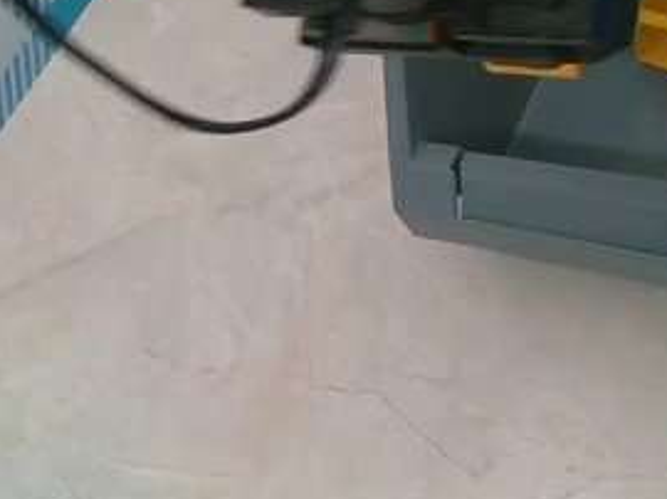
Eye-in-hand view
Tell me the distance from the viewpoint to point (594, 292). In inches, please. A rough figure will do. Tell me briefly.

15 inches, roughly.

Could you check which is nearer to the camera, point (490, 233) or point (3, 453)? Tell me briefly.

The closer one is point (490, 233).

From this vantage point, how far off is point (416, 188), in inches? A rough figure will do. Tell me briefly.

15 inches, roughly.

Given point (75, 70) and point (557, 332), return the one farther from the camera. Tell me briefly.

Point (75, 70) is the more distant one.

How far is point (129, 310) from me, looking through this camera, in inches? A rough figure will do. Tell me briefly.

Its depth is about 20 inches.

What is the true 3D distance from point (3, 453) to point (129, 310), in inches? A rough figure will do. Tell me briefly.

Approximately 4 inches.

